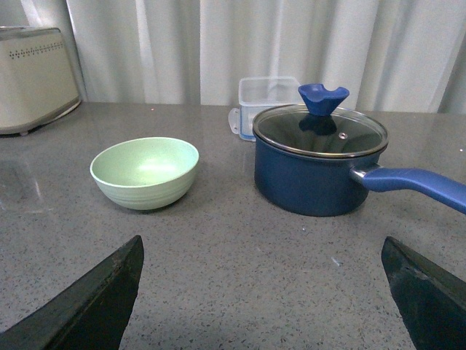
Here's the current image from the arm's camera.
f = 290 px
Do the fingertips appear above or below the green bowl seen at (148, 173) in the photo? below
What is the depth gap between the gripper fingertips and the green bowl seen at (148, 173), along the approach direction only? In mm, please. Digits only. 296
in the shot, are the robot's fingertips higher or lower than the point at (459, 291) higher
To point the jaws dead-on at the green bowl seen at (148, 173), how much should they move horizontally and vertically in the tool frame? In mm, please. 134 to the left, 136 down
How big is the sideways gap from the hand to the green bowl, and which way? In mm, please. 134 to the left
